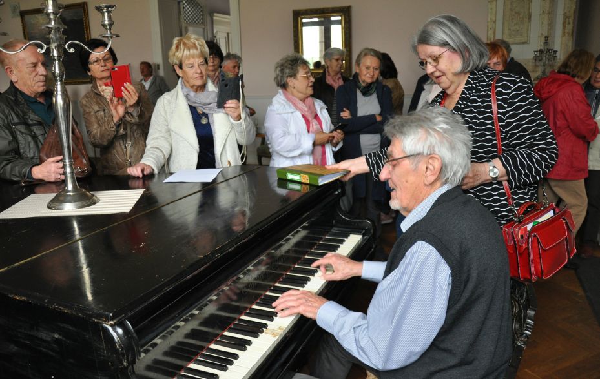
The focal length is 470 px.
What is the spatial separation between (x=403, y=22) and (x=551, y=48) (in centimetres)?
197

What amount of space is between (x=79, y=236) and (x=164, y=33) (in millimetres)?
7554

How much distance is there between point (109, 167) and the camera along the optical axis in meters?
3.09

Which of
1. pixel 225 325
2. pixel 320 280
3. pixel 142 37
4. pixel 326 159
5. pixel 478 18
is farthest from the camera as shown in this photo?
pixel 142 37

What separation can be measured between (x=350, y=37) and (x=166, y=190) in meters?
5.48

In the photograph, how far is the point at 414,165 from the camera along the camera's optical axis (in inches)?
55.8

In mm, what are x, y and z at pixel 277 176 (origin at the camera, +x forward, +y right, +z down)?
(2424, -116, -66)

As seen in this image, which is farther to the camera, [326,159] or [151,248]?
[326,159]

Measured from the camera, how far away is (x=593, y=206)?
410 centimetres

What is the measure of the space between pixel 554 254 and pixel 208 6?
10.5m

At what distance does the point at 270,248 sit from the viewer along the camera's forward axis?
1.67 m

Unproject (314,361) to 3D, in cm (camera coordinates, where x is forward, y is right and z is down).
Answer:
(223, 7, 81)

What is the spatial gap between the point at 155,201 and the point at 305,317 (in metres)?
0.85

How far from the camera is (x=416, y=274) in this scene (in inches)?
47.5

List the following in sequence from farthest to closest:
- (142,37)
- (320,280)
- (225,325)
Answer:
(142,37)
(320,280)
(225,325)

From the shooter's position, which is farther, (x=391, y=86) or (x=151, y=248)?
(x=391, y=86)

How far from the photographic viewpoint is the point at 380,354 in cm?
128

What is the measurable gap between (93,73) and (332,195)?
1870mm

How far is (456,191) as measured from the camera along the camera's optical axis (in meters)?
1.37

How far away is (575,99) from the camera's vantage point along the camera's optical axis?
11.5 feet

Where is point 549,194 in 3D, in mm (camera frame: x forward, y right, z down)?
(4004, 2122, 44)

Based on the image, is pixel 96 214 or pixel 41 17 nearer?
pixel 96 214

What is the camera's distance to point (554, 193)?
12.9ft
